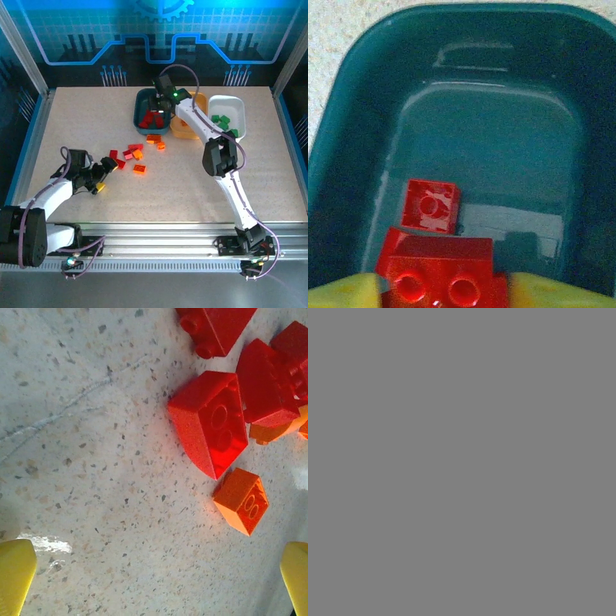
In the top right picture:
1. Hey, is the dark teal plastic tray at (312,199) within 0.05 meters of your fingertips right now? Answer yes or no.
no
